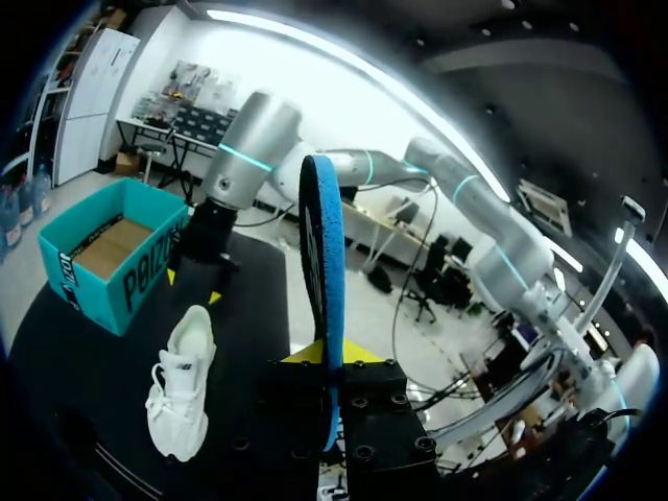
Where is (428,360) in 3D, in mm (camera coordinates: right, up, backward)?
(1052, -1170, -2117)

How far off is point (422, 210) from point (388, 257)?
1050 mm

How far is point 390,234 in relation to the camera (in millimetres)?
3429

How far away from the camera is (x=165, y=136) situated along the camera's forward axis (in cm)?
183.2

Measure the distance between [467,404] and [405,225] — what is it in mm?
2743

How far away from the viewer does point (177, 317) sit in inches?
15.93

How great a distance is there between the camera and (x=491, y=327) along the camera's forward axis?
168.84 inches

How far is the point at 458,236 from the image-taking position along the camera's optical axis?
390.0cm

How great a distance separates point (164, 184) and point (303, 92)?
85.75 inches

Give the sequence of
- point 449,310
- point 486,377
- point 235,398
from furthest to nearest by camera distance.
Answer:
point 449,310 → point 486,377 → point 235,398

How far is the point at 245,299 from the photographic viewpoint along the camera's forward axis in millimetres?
589

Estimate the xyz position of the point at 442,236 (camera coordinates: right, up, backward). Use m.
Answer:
(1.575, 0.292, -2.959)

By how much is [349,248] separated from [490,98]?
348.0 centimetres

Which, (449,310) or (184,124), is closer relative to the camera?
(184,124)

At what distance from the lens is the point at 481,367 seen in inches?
37.33

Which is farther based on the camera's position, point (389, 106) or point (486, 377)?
point (389, 106)

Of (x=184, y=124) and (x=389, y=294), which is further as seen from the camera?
(x=389, y=294)

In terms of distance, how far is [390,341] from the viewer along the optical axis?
2092mm

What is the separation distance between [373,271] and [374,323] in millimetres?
993

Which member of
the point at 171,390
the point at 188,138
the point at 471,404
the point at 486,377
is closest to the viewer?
the point at 171,390

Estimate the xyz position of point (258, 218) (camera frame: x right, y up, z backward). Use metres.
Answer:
(-1.056, 0.522, -2.897)

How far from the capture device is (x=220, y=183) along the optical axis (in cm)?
27.4

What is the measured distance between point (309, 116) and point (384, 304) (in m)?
2.624
